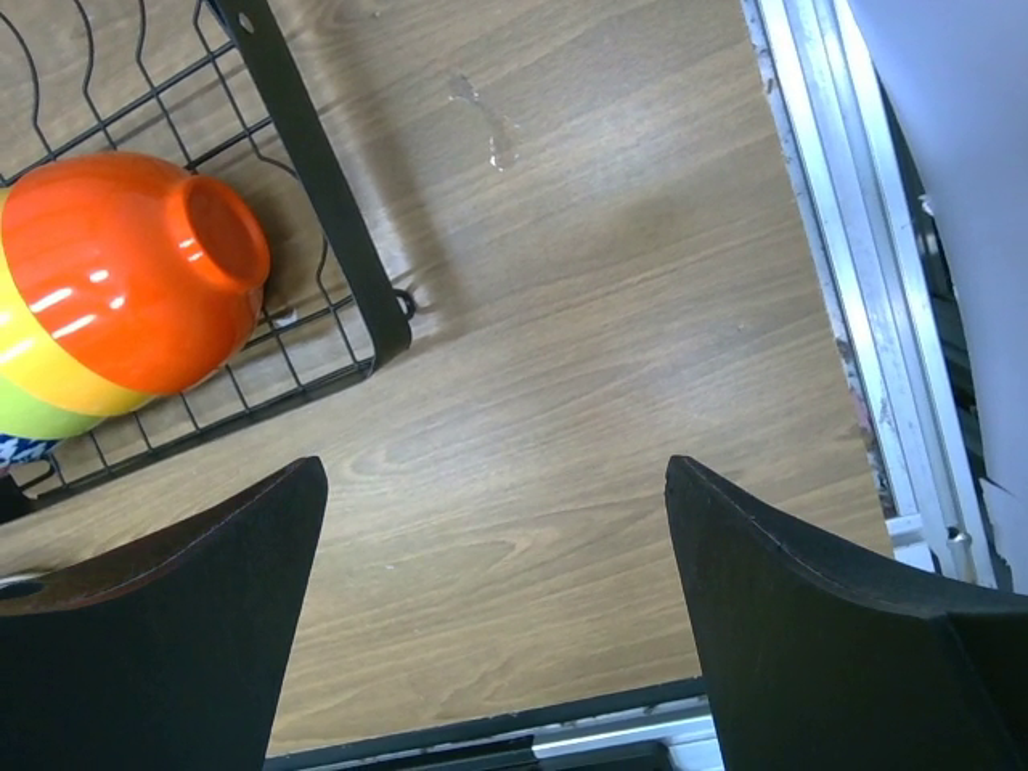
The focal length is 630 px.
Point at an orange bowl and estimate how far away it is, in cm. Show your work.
Position in the image: (137, 267)
Edge pixels: (91, 370), (167, 162)
Size in the image = √((167 − 91)² + (370 − 162)²) = 221 px
Physical size ≈ 9.3 cm
Distance from the camera = focal length × physical size ÷ size in the image = 630 × 9.3 ÷ 221 = 26.5 cm
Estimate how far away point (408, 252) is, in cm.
33.0
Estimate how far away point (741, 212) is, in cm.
29.7
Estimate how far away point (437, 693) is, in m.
0.415
